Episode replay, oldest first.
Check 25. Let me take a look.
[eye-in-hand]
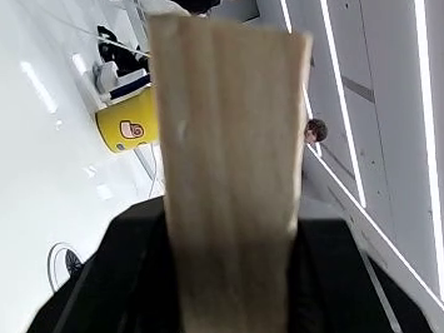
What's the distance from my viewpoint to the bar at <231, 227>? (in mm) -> Around 70 millimeters.
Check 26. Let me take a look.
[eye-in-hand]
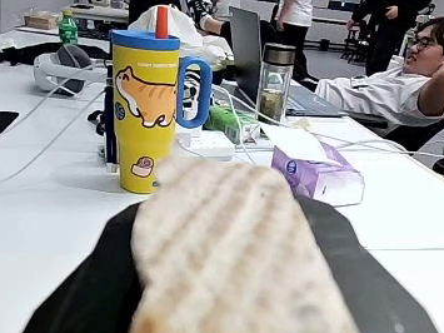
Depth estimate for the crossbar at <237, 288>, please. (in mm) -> Roughly 62 millimeters.
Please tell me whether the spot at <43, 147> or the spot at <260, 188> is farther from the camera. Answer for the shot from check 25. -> It would be the spot at <43, 147>.
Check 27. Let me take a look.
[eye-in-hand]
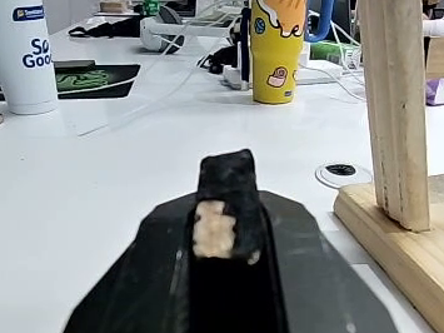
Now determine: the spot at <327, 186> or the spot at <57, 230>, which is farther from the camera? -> the spot at <327, 186>
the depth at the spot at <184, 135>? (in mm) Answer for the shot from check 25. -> Roughly 66 millimeters.
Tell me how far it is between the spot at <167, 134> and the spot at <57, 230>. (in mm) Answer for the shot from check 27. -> About 220 millimeters apart.
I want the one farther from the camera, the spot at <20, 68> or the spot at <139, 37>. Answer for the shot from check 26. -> Farther: the spot at <20, 68>
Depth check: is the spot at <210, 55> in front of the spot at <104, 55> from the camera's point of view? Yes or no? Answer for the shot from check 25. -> Yes.
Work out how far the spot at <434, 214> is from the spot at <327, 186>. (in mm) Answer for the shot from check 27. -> Roughly 103 millimeters.
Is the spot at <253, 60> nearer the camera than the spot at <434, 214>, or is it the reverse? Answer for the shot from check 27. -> The spot at <434, 214>, by the look of it.
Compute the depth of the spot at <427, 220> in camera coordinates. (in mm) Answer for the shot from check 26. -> 543 millimeters, roughly.
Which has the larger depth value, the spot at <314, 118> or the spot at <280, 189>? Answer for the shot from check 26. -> The spot at <314, 118> is the more distant one.
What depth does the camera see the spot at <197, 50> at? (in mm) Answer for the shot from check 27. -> Estimated at 1055 millimeters.
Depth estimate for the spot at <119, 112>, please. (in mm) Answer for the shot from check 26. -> Somewhere near 489 millimeters.
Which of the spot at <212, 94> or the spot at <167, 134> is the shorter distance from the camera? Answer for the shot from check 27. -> It looks like the spot at <167, 134> is nearer.
